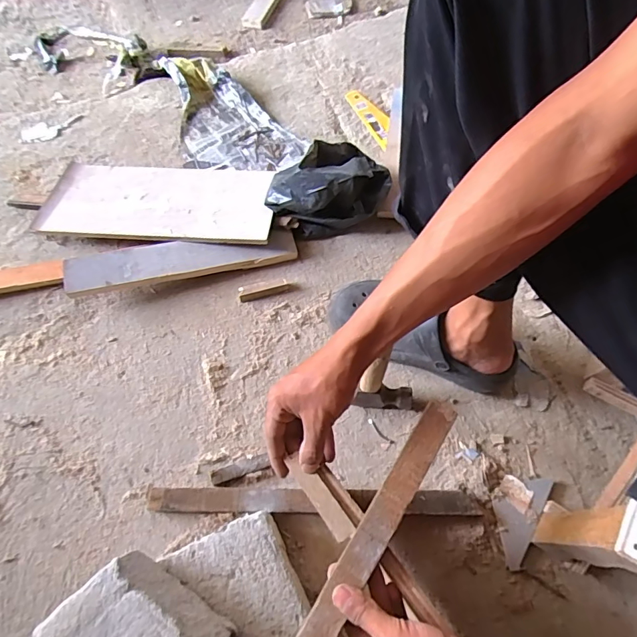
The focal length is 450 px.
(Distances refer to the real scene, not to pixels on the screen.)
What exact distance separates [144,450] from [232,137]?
59.2 centimetres

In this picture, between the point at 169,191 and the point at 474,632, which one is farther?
the point at 169,191

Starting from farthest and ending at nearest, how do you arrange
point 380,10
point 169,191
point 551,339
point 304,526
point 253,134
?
1. point 380,10
2. point 253,134
3. point 169,191
4. point 551,339
5. point 304,526

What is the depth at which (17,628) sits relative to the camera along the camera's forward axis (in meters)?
0.538

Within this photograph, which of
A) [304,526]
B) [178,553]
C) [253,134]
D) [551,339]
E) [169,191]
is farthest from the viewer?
[253,134]

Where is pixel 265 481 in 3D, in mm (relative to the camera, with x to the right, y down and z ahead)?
(-71, 220, 603)

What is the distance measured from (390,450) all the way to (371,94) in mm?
710

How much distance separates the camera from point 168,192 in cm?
77.3

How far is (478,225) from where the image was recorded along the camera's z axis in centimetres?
32.0

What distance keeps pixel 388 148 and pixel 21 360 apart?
70.9 centimetres

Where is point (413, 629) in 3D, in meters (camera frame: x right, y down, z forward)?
(0.072, 0.235, 0.337)

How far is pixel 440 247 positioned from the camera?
340 mm

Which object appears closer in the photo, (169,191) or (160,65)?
(169,191)

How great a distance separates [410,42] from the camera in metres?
0.381

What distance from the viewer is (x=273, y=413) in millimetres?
428

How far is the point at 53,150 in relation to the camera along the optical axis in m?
0.858

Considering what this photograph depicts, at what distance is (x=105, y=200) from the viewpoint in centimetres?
76.5

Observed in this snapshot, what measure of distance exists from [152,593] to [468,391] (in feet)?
1.516

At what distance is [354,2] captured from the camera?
3.659 feet

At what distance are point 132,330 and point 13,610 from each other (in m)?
0.380

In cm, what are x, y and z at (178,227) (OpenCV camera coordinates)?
(-22.7, -14.8, 72.4)

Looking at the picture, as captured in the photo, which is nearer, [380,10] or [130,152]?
[130,152]

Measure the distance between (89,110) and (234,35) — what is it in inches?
15.46
